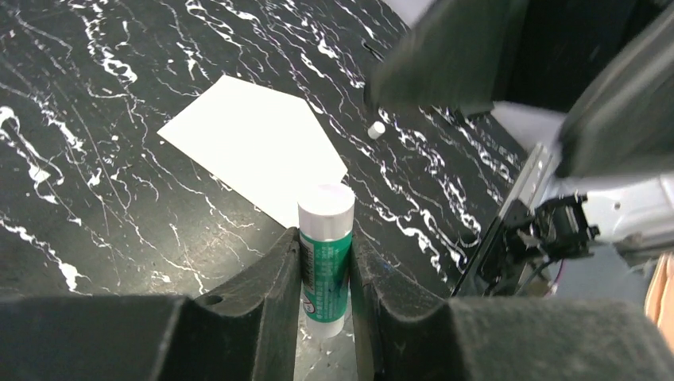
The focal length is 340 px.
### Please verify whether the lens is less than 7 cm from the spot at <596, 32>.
No

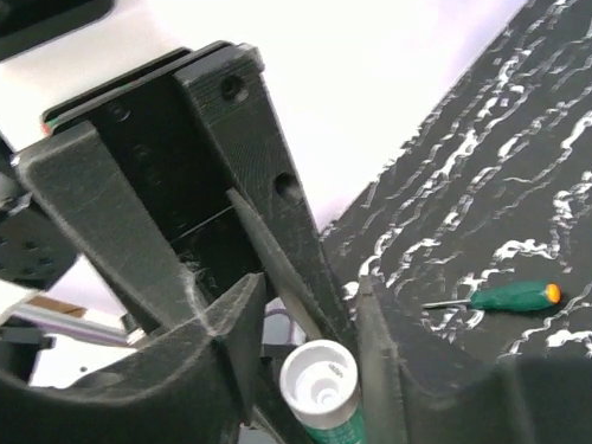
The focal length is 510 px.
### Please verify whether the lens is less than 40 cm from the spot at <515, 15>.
No

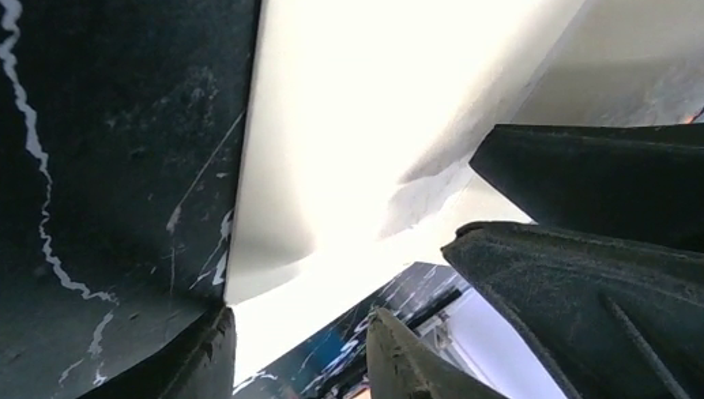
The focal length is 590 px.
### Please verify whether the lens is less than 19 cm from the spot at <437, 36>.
Yes

